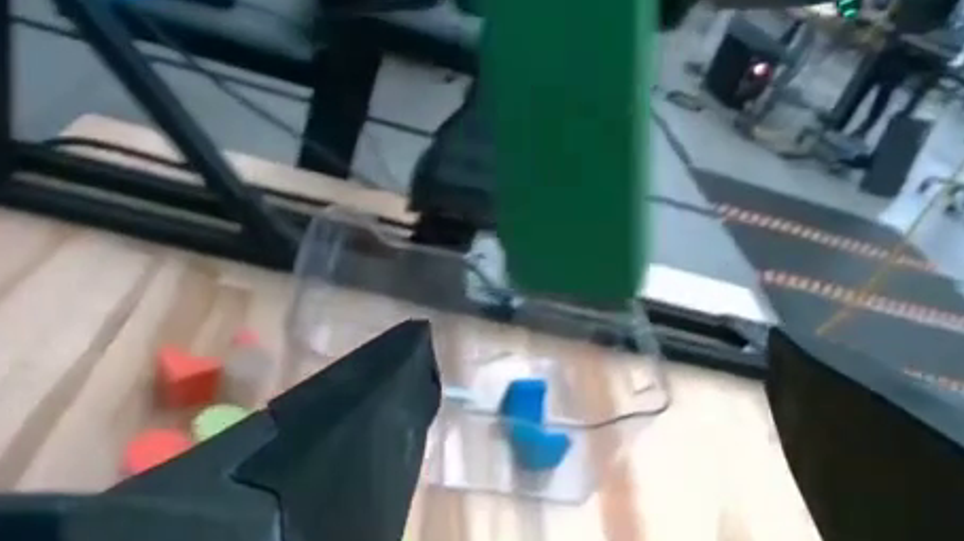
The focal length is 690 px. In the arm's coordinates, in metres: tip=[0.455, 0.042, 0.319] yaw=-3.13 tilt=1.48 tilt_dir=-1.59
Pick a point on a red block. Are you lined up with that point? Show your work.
Red block: pixel (187, 374)
Going straight down, the gripper lands at: (610, 349)
Gap right in the image ≈ -0.154 m
Gap up in the image ≈ 0.260 m, ignoring height (the point only appears below the landing spot because of the viewpoint)
Image right, in the arm's axes = (cos(yaw), sin(yaw)) = (cos(-3.13), sin(-3.13)) = (-1.000, -0.012)
Image up, in the arm's axes = (-sin(yaw), cos(yaw)) = (0.012, -1.000)
Move = gap right × image right + gap up × image up = -0.154 × (-1.000, -0.012) + 0.260 × (0.012, -1.000) = (0.157, -0.258) m
Goal = tip + move = (0.455, 0.042) + (0.157, -0.258) = (0.612, -0.216) m
Distance to move = √(0.157² + (-0.258)²) = 0.302 m
Lined up (within 0.02 m)? 0.302 ≥ 0.02, so no
